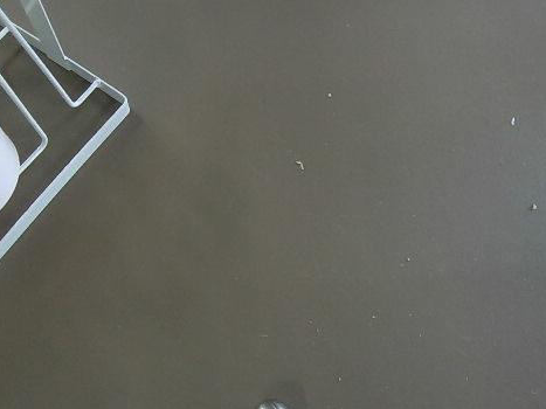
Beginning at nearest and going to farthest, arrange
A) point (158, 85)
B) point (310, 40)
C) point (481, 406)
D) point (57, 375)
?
point (57, 375), point (481, 406), point (158, 85), point (310, 40)

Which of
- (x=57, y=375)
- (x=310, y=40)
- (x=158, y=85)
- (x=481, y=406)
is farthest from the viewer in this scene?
(x=310, y=40)

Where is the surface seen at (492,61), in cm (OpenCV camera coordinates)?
(18.0, -11.7, 44.5)

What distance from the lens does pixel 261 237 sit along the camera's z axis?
37.4cm

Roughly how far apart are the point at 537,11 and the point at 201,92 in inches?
11.80

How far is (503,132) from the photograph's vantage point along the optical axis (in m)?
0.424

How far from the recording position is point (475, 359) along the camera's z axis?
14.30 inches

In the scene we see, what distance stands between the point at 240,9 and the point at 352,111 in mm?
122

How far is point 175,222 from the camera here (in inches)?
14.61

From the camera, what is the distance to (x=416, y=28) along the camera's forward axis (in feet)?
1.468

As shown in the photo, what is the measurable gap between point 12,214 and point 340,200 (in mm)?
222

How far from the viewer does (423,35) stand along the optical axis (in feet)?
1.463

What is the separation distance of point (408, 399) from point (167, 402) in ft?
0.503

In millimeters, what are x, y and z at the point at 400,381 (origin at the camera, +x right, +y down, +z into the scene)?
(83, 116, 353)

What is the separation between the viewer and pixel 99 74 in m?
0.401

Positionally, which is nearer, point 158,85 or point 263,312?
point 263,312

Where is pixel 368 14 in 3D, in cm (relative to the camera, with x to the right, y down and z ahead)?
(7.9, -15.6, 44.6)

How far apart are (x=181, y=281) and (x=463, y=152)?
23.1 cm

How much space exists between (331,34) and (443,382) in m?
0.274

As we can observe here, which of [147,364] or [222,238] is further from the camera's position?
[222,238]

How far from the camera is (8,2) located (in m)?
0.411

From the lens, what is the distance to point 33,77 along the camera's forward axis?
15.45 inches
